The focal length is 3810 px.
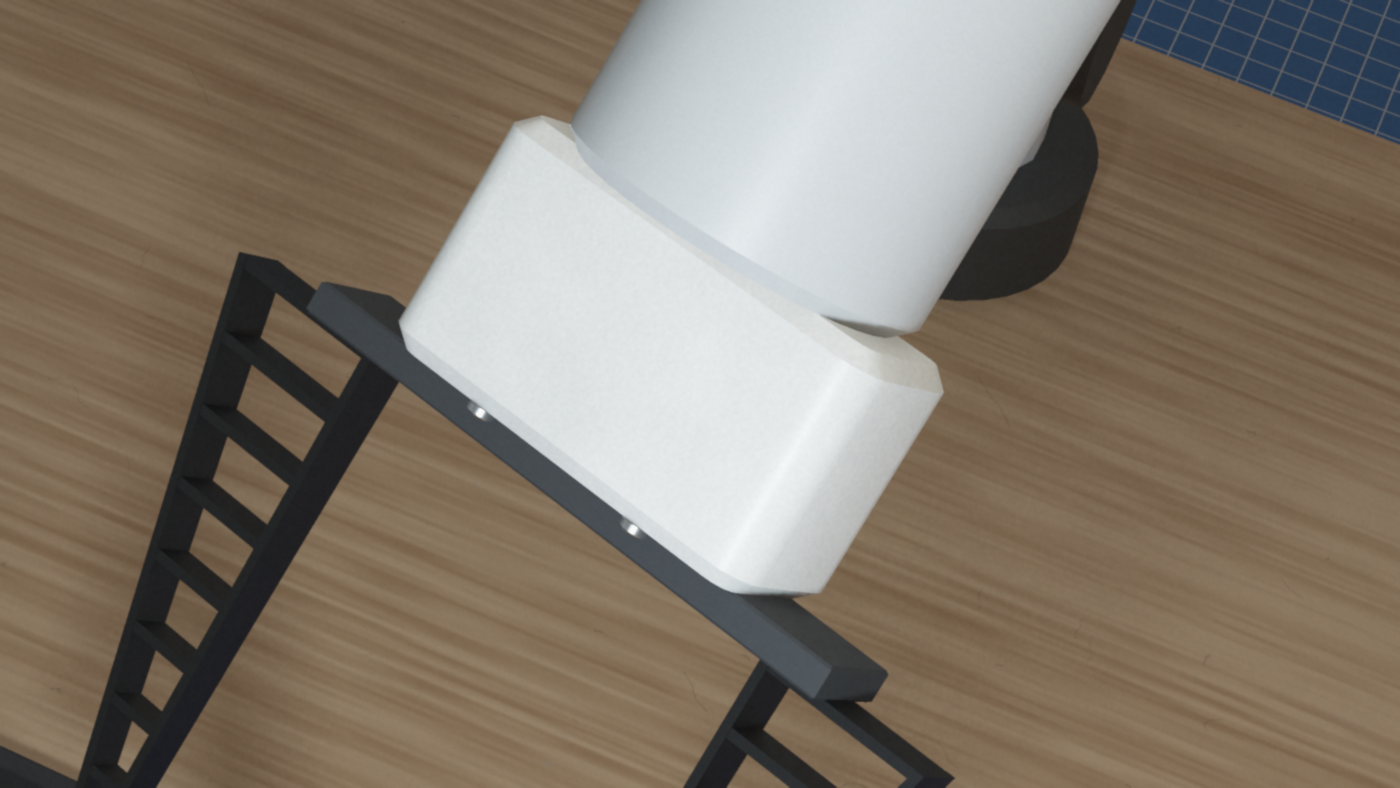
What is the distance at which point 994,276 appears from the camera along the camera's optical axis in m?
1.030

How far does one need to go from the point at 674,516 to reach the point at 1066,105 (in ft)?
1.616

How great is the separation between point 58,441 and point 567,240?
380 millimetres

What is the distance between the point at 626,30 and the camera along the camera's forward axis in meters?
0.588

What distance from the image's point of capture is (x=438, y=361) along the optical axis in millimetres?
604

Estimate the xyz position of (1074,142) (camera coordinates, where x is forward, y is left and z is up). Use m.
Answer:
(1.041, -0.102, 0.069)

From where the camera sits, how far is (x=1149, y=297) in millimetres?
1055

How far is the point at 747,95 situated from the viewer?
0.564 m

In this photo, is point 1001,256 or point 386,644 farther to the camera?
point 1001,256

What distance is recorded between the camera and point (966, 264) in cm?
102.4

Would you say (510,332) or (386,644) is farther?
(386,644)

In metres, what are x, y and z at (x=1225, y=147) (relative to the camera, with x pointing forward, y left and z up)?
(1.106, -0.153, 0.072)

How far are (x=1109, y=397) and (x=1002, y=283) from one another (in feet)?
0.141

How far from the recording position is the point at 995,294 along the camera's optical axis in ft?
3.399

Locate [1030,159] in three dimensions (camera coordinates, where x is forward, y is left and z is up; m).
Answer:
(1.031, -0.090, 0.064)

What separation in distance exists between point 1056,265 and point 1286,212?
84 millimetres

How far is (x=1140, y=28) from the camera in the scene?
254.0cm

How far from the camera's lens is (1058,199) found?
1.025 metres

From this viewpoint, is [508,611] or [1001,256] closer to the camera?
[508,611]

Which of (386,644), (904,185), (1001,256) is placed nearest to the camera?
(904,185)

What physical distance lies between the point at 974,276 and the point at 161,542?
42.5 cm

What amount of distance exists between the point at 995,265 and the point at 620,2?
0.150m

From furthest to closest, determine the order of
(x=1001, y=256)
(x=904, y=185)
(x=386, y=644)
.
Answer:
(x=1001, y=256), (x=386, y=644), (x=904, y=185)
